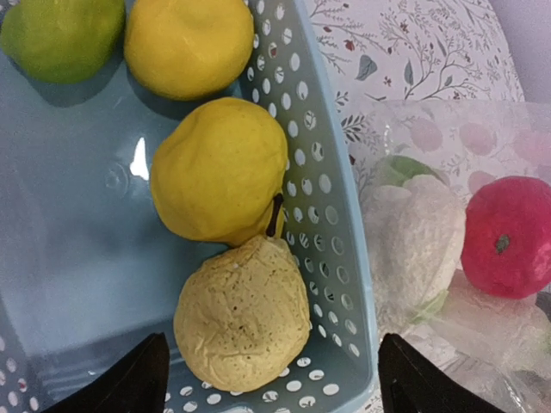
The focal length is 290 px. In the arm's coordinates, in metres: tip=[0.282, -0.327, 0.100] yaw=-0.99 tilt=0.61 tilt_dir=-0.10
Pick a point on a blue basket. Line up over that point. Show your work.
Blue basket: pixel (95, 271)
Spot straight below the gripper: (248, 324)
Error right in the picture ≈ -0.075 m
Error up in the picture ≈ 0.012 m
Picture right, in the arm's axes = (cos(yaw), sin(yaw)) = (cos(-0.99), sin(-0.99)) = (0.549, -0.836)
Picture up, in the arm's axes = (-sin(yaw), cos(yaw)) = (0.836, 0.549)
Move = error right × picture right + error up × picture up = -0.075 × (0.549, -0.836) + 0.012 × (0.836, 0.549) = (-0.031, 0.069) m
Target = tip + move = (0.282, -0.327) + (-0.031, 0.069) = (0.251, -0.258) m
Distance to move = √((-0.031)² + 0.069²) = 0.076 m
Lined up already (within 0.02 m)? 0.076 ≥ 0.02, so no
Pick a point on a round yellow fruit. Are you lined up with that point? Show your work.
Round yellow fruit: pixel (188, 47)
Spot straight below the gripper: (248, 324)
Error right in the picture ≈ -0.026 m
Error up in the picture ≈ 0.126 m
Picture right, in the arm's axes = (cos(yaw), sin(yaw)) = (cos(-0.99), sin(-0.99)) = (0.549, -0.836)
Picture up, in the arm's axes = (-sin(yaw), cos(yaw)) = (0.836, 0.549)
Move = error right × picture right + error up × picture up = -0.026 × (0.549, -0.836) + 0.126 × (0.836, 0.549) = (0.091, 0.091) m
Target = tip + move = (0.282, -0.327) + (0.091, 0.091) = (0.373, -0.236) m
Distance to move = √(0.091² + 0.091²) = 0.129 m
Lined up (within 0.02 m)? 0.129 ≥ 0.02, so no
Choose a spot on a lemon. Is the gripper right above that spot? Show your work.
Lemon: pixel (219, 168)
Spot straight below the gripper: (248, 324)
Error right in the picture ≈ -0.010 m
Error up in the picture ≈ 0.066 m
Picture right, in the arm's axes = (cos(yaw), sin(yaw)) = (cos(-0.99), sin(-0.99)) = (0.549, -0.836)
Picture up, in the arm's axes = (-sin(yaw), cos(yaw)) = (0.836, 0.549)
Move = error right × picture right + error up × picture up = -0.010 × (0.549, -0.836) + 0.066 × (0.836, 0.549) = (0.050, 0.045) m
Target = tip + move = (0.282, -0.327) + (0.050, 0.045) = (0.332, -0.282) m
Distance to move = √(0.050² + 0.045²) = 0.067 m
Lined up (within 0.02 m)? 0.067 ≥ 0.02, so no
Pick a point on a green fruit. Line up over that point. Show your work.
Green fruit: pixel (60, 40)
Spot straight below the gripper: (248, 324)
Error right in the picture ≈ -0.090 m
Error up in the picture ≈ 0.129 m
Picture right, in the arm's axes = (cos(yaw), sin(yaw)) = (cos(-0.99), sin(-0.99)) = (0.549, -0.836)
Picture up, in the arm's axes = (-sin(yaw), cos(yaw)) = (0.836, 0.549)
Move = error right × picture right + error up × picture up = -0.090 × (0.549, -0.836) + 0.129 × (0.836, 0.549) = (0.058, 0.146) m
Target = tip + move = (0.282, -0.327) + (0.058, 0.146) = (0.340, -0.181) m
Distance to move = √(0.058² + 0.146²) = 0.157 m
Lined up already (within 0.02 m)? 0.157 ≥ 0.02, so no
